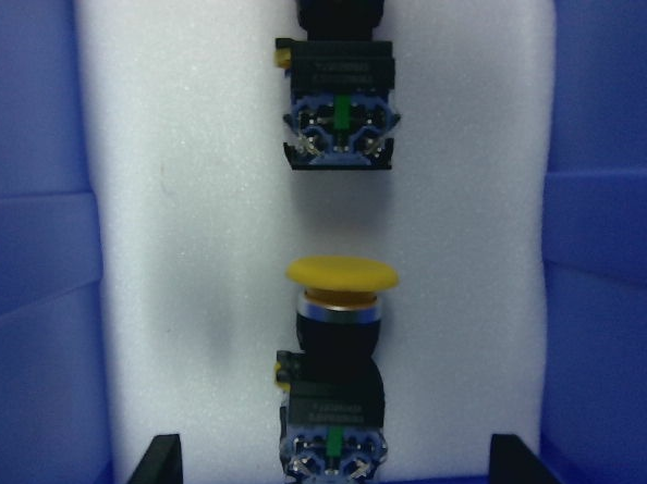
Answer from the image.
offset from gripper axis to the yellow button located at [324, 272] (inches; positive means right and down) = [-0.2, -2.1]
the yellow button located at [324, 272] forward offset from the gripper tips along the tool axis (inches) = 0.7
